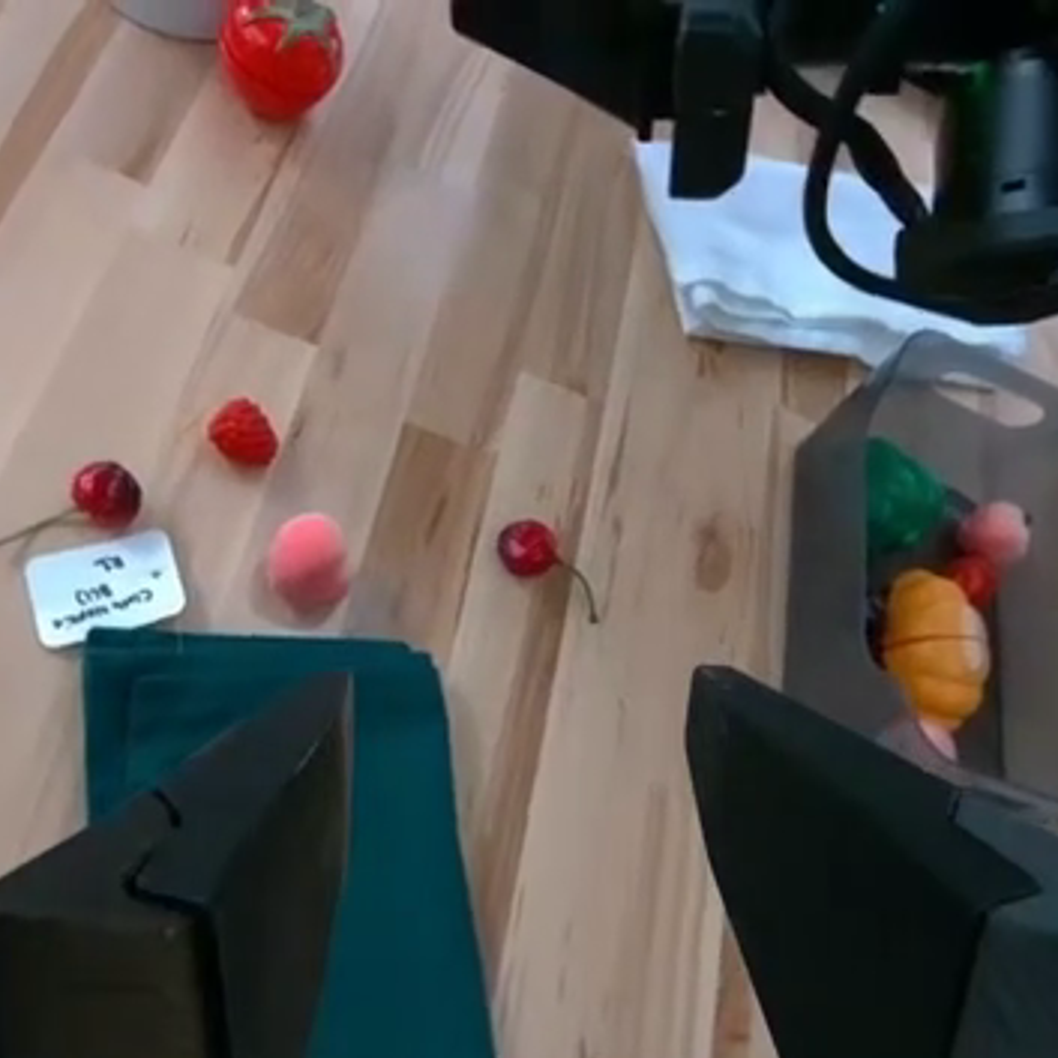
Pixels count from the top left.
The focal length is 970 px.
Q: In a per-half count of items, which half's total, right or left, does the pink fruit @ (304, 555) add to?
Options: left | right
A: left
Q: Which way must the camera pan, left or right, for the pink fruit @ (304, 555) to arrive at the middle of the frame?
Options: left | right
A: left
